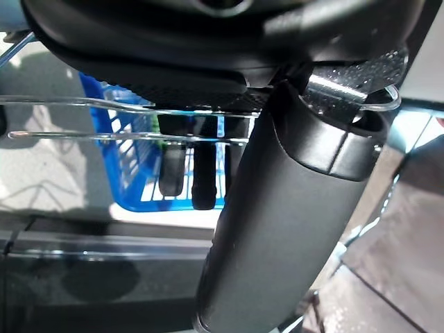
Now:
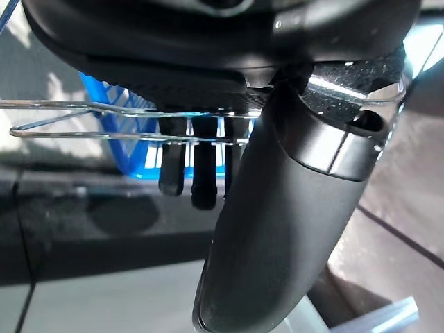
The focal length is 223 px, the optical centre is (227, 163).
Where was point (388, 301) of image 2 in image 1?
out of view
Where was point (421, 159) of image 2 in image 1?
[418, 233]
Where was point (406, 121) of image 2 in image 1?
[401, 193]
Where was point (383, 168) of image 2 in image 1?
[381, 236]
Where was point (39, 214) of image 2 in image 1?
[26, 277]
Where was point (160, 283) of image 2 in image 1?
out of view
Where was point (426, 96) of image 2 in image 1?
[419, 171]
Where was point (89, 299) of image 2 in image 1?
out of view
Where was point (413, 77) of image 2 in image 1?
[406, 153]
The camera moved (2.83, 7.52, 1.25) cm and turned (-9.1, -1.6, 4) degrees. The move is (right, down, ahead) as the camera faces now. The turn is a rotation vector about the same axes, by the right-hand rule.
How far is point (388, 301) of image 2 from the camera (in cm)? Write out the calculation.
Match in image 1: out of view, so can't triangulate
Depth: about 74.5 cm
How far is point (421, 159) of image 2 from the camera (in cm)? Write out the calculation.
Match in image 1: (418, 233)
Lens distortion: small
With the camera's turn undone = (418, 233) rotated by (9.1, 1.6, -4) degrees = (426, 183)
Parallax in y = 183 - 159 = 24 px
Pixels from centre = 183 - 163 = 20 px
Depth = (focal length * move down - pixels from centre * move ahead) / parallax = (223 * 7.52 - 20 * 1.25) / 24 = (1676.96 - 25) / 24 = 1651.96 / 24 = 68.8 cm
